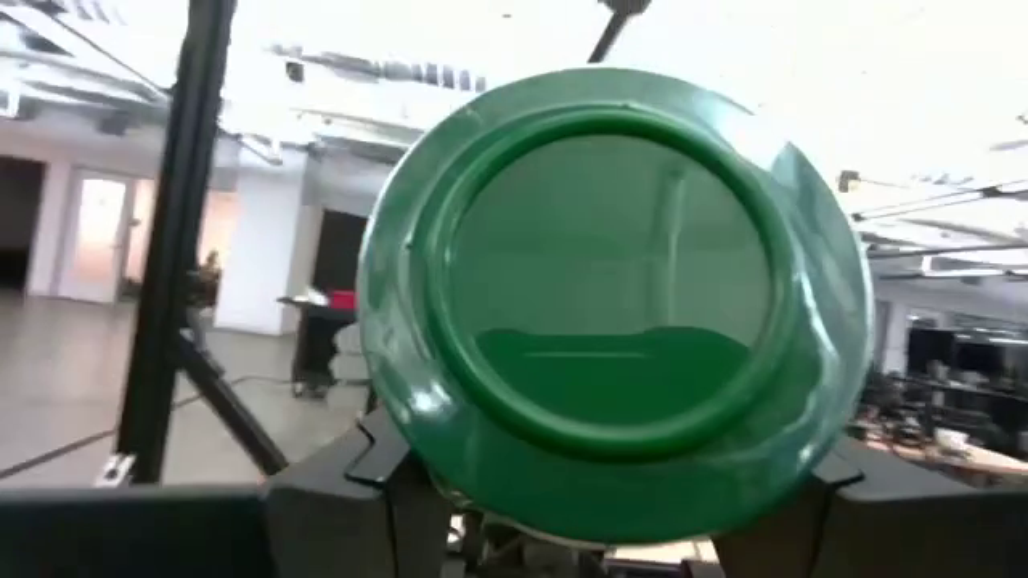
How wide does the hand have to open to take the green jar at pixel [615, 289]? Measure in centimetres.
6.1 centimetres.
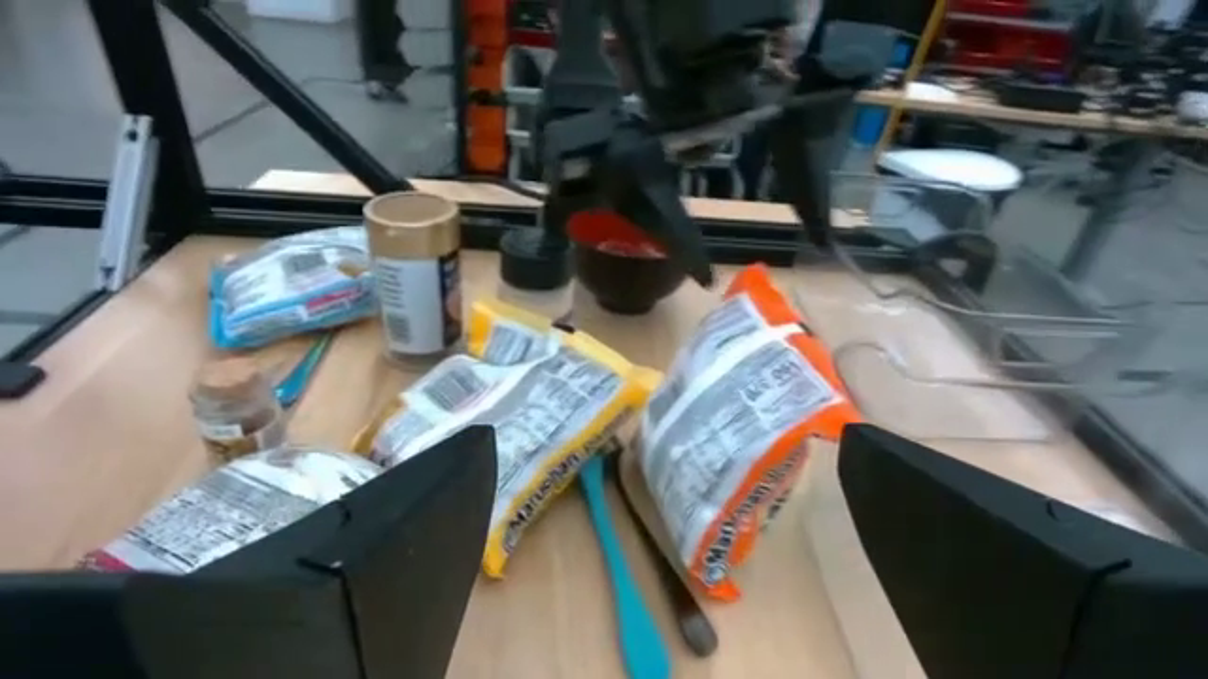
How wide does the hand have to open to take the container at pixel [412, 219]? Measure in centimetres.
5.2 centimetres.
